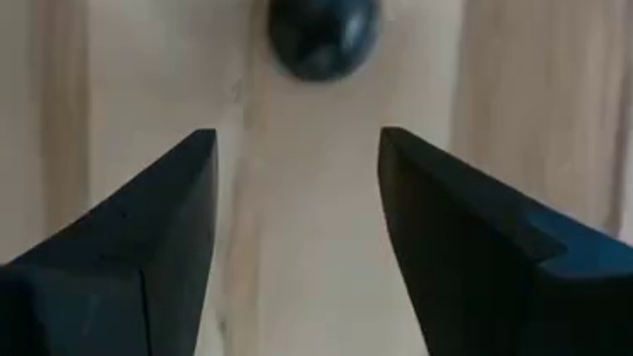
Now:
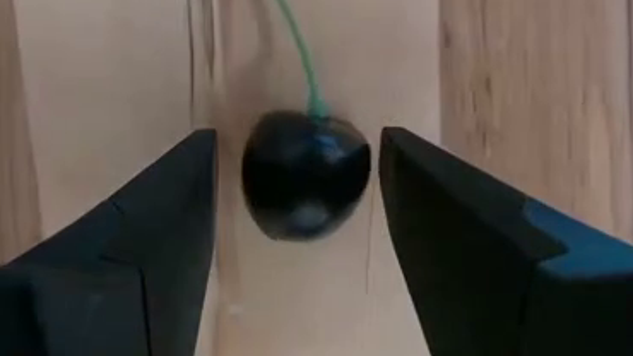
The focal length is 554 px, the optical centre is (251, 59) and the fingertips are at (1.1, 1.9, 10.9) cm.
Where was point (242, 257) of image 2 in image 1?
[265, 98]
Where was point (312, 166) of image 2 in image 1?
[333, 18]
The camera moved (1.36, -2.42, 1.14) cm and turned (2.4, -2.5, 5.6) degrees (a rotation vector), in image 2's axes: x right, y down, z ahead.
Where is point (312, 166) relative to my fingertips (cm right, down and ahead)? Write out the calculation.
In image 1: (333, 18)
Lens distortion: small
With the camera's turn undone = (333, 18) rotated by (-2.4, 2.5, -5.6) degrees = (354, 32)
Parallax in y = 32 − 166 = -134 px
Pixels from centre = 32 − 59 = -27 px
Depth = (focal length × move down − pixels from centre × move ahead) ÷ parallax = (554 × (-2.42) − (-27) × 1.14) ÷ (-134) = (-1340.68 − (-30.78)) ÷ (-134) = -1309.9 ÷ (-134) = 9.8 cm
Right of the camera = (x − centre x) × depth ÷ focal length = (312 − 251) × 9.8 ÷ 554 = 1.1 cm
Down from the camera = (y − centre y) × depth ÷ focal length = (166 − 59) × 9.8 ÷ 554 = 1.9 cm
From the fingertips = (right, down, depth) − fingertips = (1.1, 1.9, 9.8) − (1.1, 1.9, 10.9) = (0.0, 0.0, -1.1) cm
Would the fingertips close on that exact spot? yes
